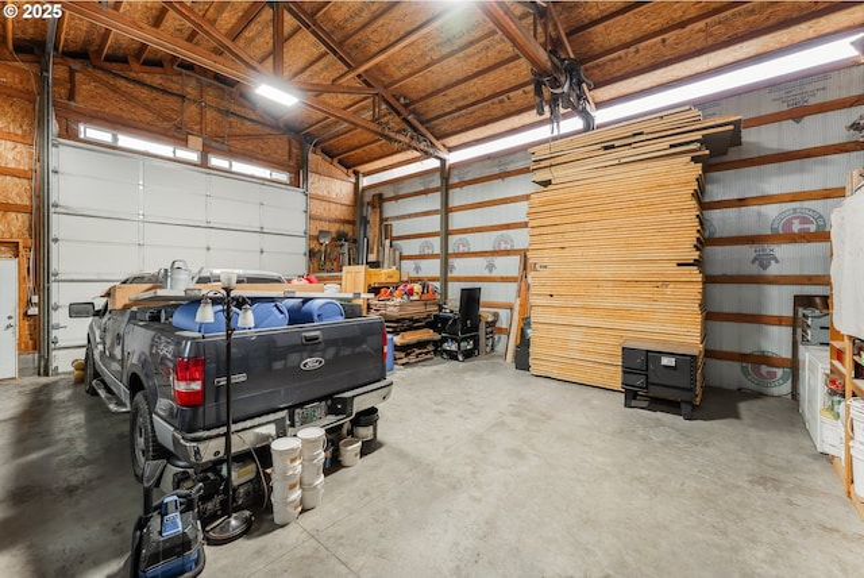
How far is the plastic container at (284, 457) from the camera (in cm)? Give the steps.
Opposite edges: (286, 436), (286, 474)
Physical span ~ 24.6 cm
Span in the image = 474 - 436 = 38 px
Focal length ~ 350 px
Depth = focal length * physical span / span in the image = 350 * 24.6 / 38 = 226.6 cm
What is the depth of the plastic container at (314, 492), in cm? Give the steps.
Opposite edges: (322, 474), (303, 510)
Physical span ~ 28.9 cm
Span in the image = sqrt((322 - 303)**2 + (510 - 474)**2) = 41 px
Depth = focal length * physical span / span in the image = 350 * 28.9 / 41 = 246.7 cm
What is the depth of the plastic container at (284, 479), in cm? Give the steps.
Opposite edges: (300, 465), (273, 497)
Physical span ~ 28.2 cm
Span in the image = sqrt((300 - 273)**2 + (497 - 465)**2) = 42 px
Depth = focal length * physical span / span in the image = 350 * 28.2 / 42 = 235.0 cm
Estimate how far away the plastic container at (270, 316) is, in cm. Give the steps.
Opposite edges: (253, 314), (288, 314)
Physical span ~ 27.2 cm
Span in the image = 288 - 253 = 35 px
Depth = focal length * physical span / span in the image = 350 * 27.2 / 35 = 272.0 cm
